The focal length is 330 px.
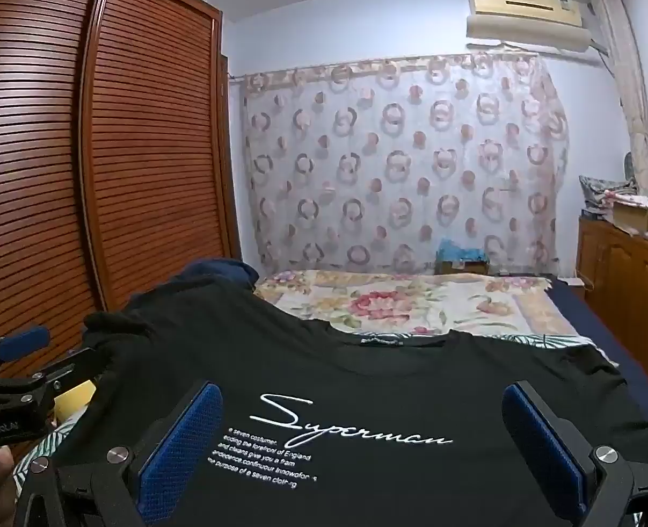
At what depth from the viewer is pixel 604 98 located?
1429 millimetres

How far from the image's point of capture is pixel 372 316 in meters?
1.10

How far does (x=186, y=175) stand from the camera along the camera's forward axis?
1.17 meters

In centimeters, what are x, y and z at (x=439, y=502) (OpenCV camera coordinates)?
(8.2, 17.9, 19.2)

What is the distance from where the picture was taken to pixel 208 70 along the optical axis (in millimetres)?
1206

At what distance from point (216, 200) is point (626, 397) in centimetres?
144.5

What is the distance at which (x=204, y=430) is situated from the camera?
3.67 inches

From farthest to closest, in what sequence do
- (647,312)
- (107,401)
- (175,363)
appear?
(647,312) → (175,363) → (107,401)

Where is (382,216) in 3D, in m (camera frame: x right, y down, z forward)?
(0.372, -0.306, 2.110)

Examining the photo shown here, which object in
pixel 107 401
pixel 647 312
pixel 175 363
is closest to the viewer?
pixel 107 401

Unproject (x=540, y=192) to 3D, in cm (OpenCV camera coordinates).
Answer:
(133.6, -47.6, 173.3)

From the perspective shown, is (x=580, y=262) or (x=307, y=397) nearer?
(x=307, y=397)

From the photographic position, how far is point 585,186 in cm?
161.5

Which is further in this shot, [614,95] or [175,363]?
[614,95]

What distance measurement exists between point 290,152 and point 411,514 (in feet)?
7.28

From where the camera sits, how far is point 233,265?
0.52m

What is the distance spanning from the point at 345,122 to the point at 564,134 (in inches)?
56.60

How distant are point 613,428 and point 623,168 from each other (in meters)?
2.32

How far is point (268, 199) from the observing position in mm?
2313

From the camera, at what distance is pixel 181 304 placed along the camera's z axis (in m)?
0.43

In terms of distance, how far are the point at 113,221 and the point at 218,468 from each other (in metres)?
0.86

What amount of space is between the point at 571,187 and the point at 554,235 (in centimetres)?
35.2

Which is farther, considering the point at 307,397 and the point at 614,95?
the point at 614,95
